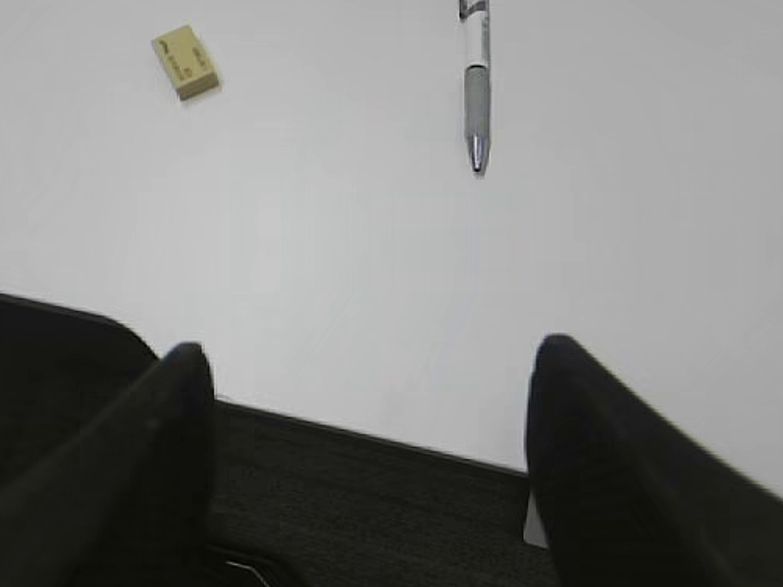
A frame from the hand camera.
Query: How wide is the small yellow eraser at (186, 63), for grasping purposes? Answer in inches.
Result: 0.8 inches.
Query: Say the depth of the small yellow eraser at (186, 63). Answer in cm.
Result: 37.7 centimeters.
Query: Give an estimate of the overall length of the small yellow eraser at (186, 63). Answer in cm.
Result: 3.5 centimeters.
